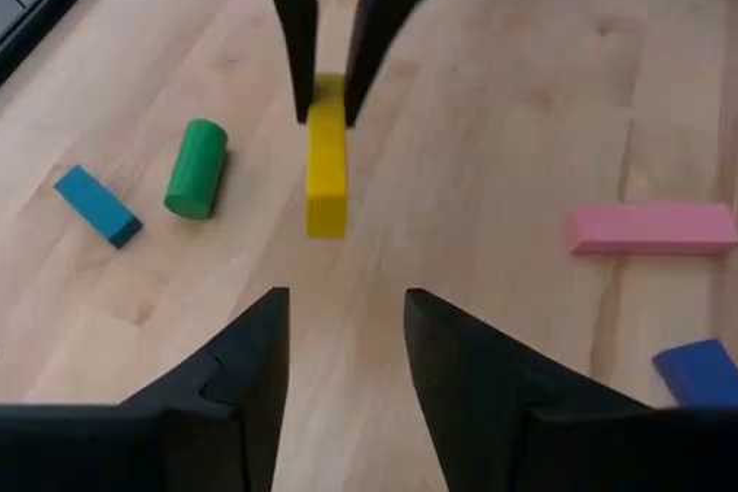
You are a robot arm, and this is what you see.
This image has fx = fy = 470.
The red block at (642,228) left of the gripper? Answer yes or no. No
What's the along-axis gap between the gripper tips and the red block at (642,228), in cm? Approx. 13.6 cm
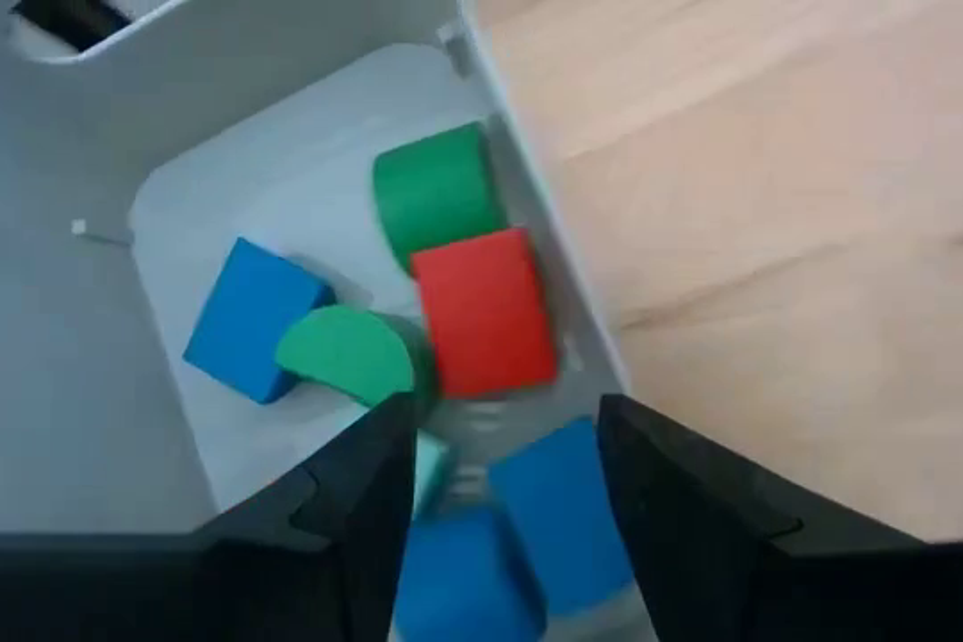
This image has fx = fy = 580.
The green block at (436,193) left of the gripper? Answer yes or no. Yes
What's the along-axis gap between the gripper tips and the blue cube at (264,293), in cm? Approx. 5.3 cm
